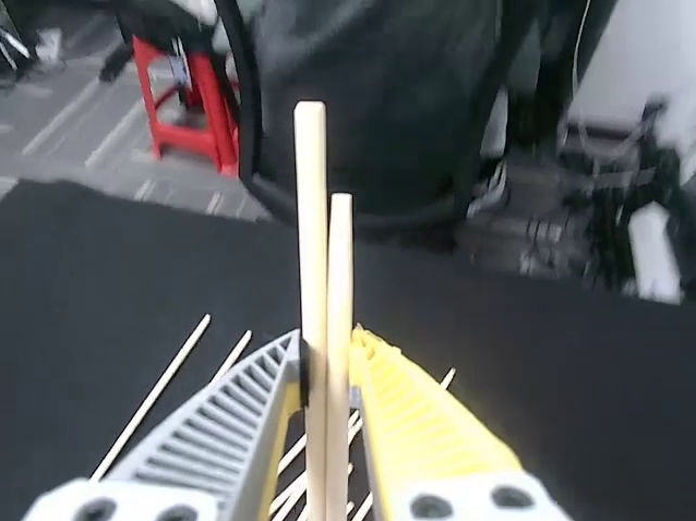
- Find the difference in distance from the camera, the spot at x=57, y=32 versus the spot at x=564, y=213. Measure in m. Leave out the unit.
= 0.49
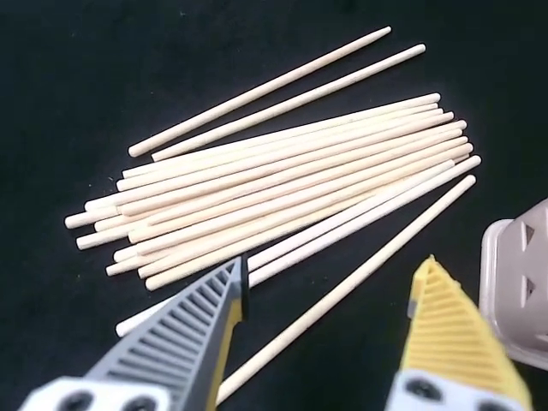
- Find the difference in distance from the camera, the spot at x=254, y=16 versus the spot at x=287, y=239. Measure in m. Leave out the unit.
= 0.07
